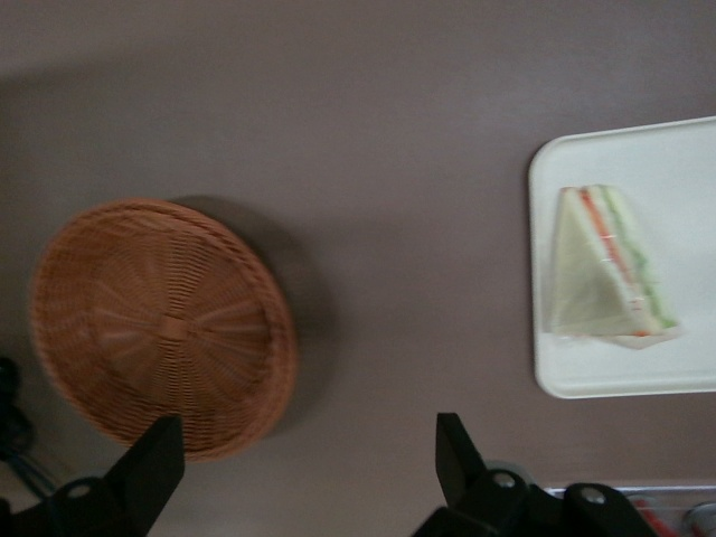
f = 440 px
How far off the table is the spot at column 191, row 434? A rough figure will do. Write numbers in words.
four centimetres
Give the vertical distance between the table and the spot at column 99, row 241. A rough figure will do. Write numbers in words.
three centimetres
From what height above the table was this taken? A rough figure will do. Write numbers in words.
forty-four centimetres
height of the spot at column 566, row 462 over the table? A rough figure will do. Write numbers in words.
zero centimetres
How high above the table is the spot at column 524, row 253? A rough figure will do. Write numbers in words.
zero centimetres
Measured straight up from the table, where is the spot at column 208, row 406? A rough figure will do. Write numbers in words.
two centimetres
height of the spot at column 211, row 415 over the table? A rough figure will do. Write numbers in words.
two centimetres
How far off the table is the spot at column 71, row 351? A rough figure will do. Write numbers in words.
four centimetres
